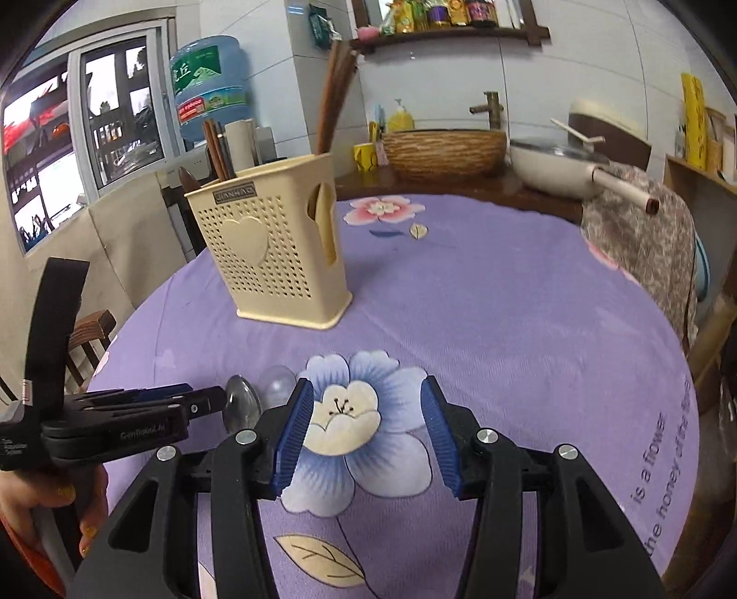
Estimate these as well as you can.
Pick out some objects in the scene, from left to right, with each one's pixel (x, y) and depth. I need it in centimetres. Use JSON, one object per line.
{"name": "beige plastic utensil holder", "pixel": [270, 231], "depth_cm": 21.7}
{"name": "brown wooden chopsticks", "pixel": [342, 68], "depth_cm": 17.6}
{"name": "yellow cup", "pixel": [365, 159], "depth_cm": 97.5}
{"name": "yellow soap bottle", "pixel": [401, 120], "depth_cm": 91.2}
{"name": "woven brown basin", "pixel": [416, 154], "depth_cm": 65.2}
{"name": "bronze faucet", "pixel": [493, 107], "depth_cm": 70.7}
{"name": "white frying pan", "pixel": [553, 168], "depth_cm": 47.3}

